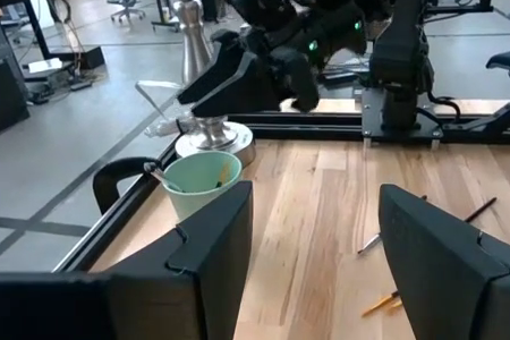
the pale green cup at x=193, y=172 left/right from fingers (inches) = 4.5 to the left
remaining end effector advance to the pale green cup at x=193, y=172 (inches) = 11.0
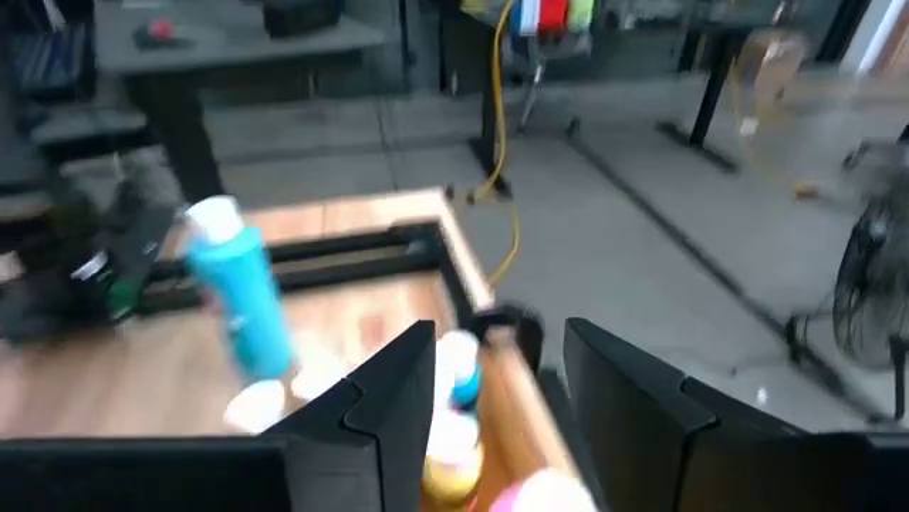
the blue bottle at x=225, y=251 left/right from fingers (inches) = 7.1 to the left
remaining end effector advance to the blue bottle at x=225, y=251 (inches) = 8.2
